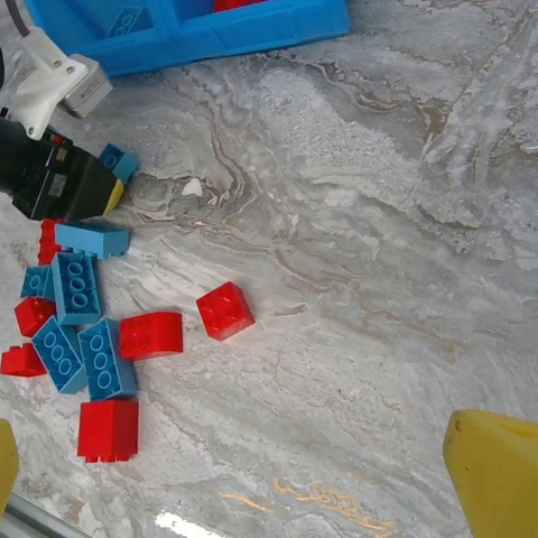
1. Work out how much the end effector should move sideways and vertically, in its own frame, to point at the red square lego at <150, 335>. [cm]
5.8 centimetres left / 11.8 centimetres down
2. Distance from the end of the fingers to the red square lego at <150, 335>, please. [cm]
25.2 centimetres
